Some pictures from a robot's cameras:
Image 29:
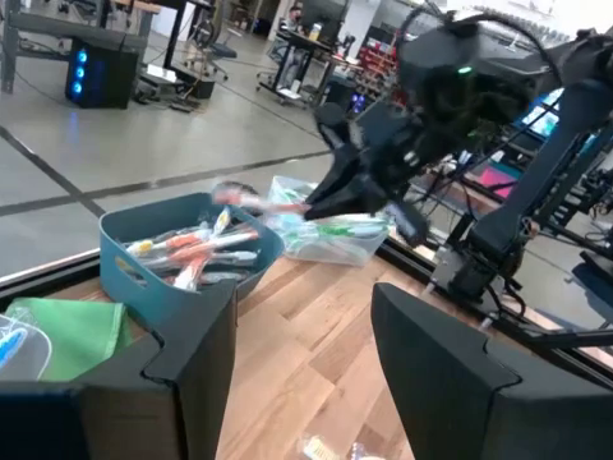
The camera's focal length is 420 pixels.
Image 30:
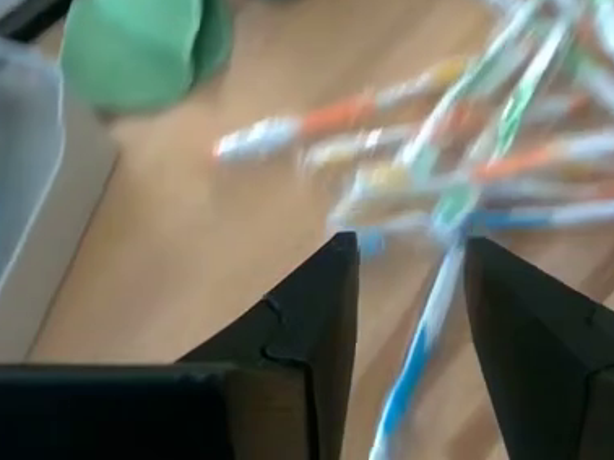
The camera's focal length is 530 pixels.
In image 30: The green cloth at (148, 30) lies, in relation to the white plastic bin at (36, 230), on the right side of it in the image.
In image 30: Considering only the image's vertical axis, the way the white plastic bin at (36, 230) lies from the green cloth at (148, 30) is down.
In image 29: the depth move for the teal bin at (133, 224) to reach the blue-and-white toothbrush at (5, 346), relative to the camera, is closer
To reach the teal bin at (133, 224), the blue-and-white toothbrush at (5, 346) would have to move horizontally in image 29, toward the right.
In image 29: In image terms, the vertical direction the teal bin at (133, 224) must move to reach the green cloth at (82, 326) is down.
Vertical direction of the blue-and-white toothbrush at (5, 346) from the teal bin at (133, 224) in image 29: down
